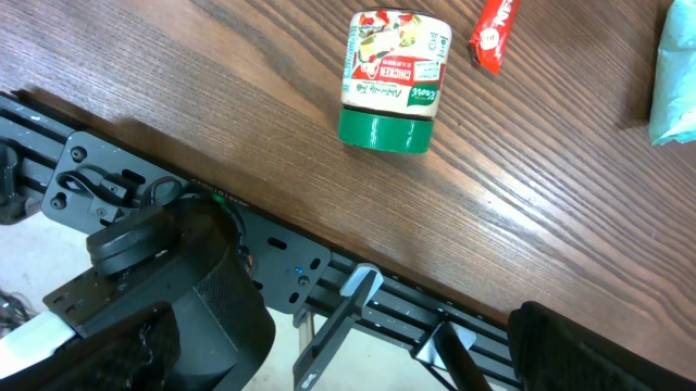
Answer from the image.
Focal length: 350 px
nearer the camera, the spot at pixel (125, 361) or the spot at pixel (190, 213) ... the spot at pixel (125, 361)
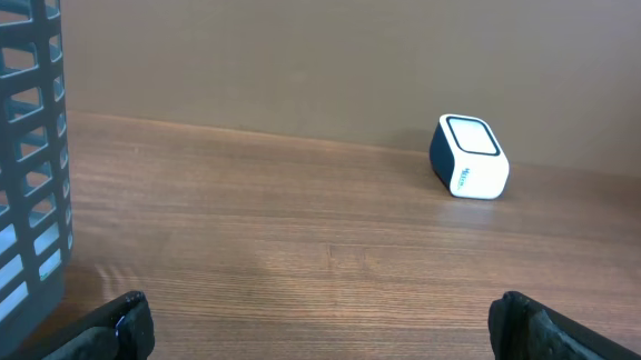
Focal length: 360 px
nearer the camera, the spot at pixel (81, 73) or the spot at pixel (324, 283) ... the spot at pixel (324, 283)
